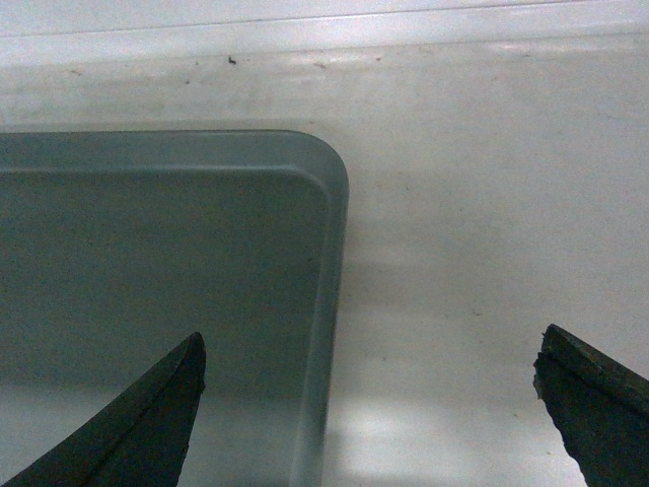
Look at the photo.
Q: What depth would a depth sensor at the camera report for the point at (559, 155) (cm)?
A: 18.2
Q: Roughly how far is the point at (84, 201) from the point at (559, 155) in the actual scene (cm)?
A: 22.5
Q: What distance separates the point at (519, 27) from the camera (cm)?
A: 22.9
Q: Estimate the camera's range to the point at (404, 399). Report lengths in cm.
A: 13.1
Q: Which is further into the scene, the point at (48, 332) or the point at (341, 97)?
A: point at (341, 97)
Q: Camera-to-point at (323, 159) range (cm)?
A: 17.7
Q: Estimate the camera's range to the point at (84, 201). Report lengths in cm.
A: 19.6
